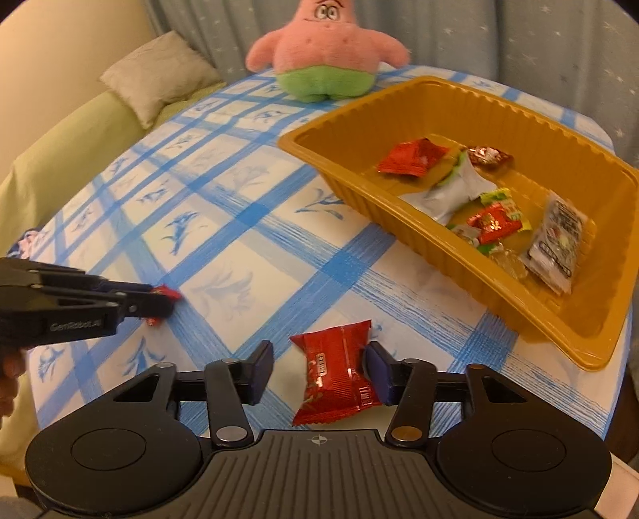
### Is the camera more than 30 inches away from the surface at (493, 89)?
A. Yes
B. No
B

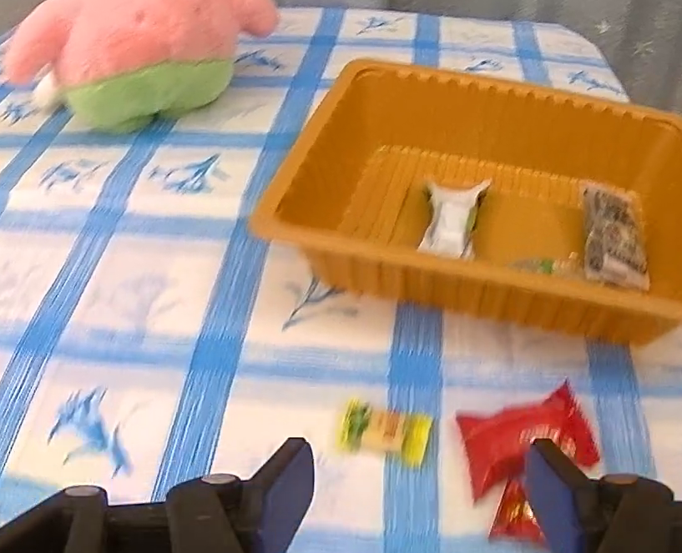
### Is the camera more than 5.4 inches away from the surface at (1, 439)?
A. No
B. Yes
B

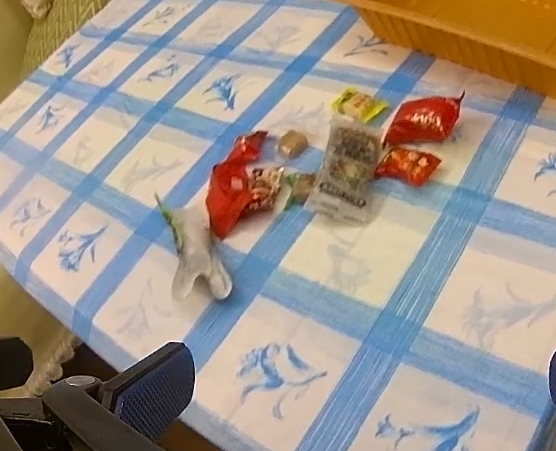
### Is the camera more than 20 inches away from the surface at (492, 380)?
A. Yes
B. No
B

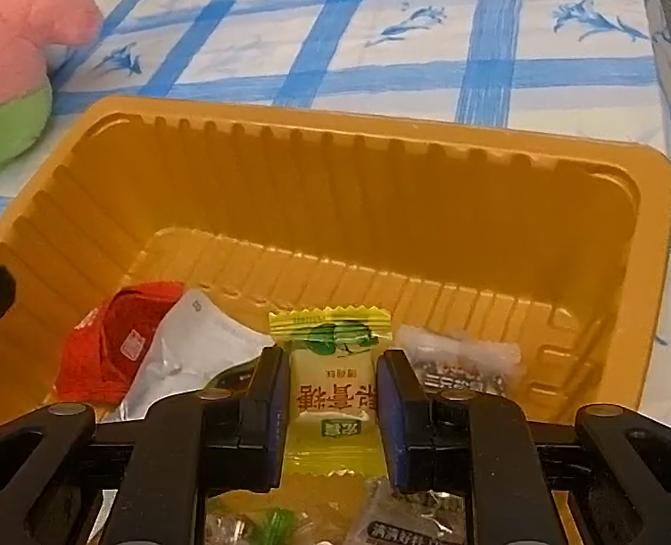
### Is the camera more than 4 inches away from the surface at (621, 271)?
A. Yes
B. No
A

